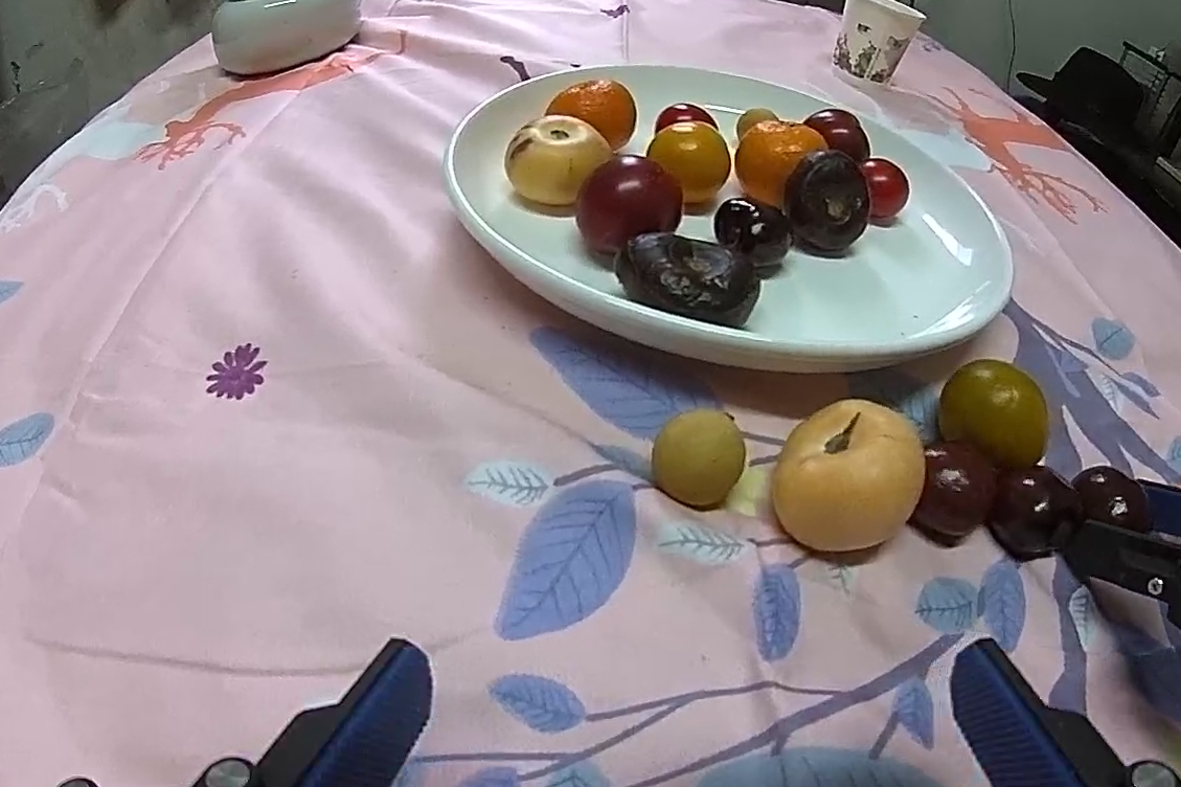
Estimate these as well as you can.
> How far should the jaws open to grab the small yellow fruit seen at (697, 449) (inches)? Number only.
1.0
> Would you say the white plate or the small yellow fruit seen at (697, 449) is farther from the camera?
white plate
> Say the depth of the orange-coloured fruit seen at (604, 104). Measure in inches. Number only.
10.6
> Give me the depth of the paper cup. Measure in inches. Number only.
16.9
